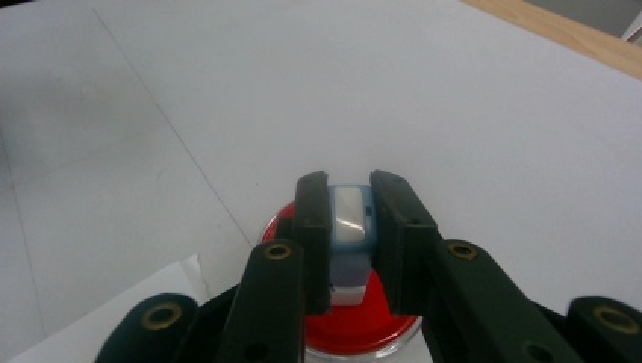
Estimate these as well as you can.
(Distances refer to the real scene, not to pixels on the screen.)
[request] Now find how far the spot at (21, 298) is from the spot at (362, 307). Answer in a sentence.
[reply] The spot at (362, 307) and the spot at (21, 298) sit about 154 mm from each other.
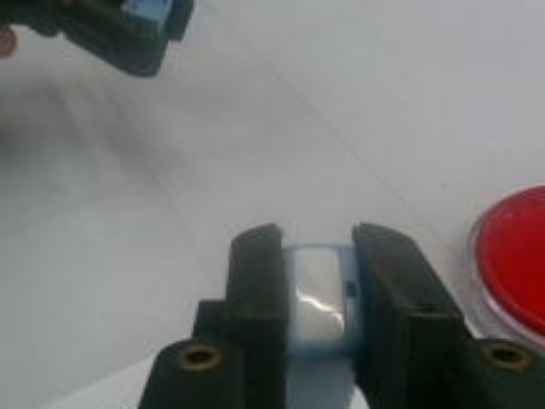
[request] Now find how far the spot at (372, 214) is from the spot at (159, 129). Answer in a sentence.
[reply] The spot at (159, 129) and the spot at (372, 214) sit about 133 mm from each other.
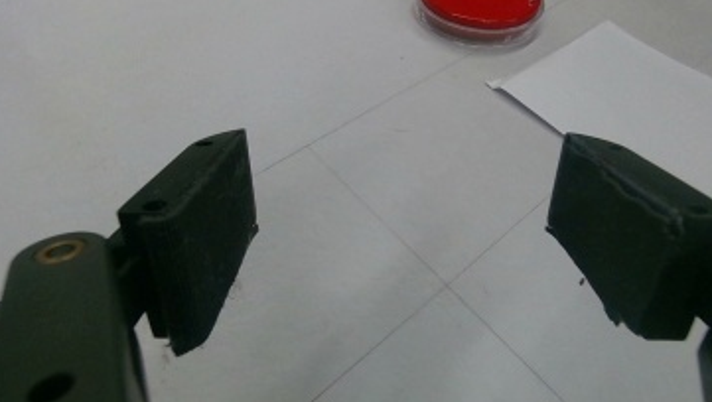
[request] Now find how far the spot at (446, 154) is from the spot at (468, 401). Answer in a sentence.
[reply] The spot at (468, 401) and the spot at (446, 154) sit about 108 mm from each other.
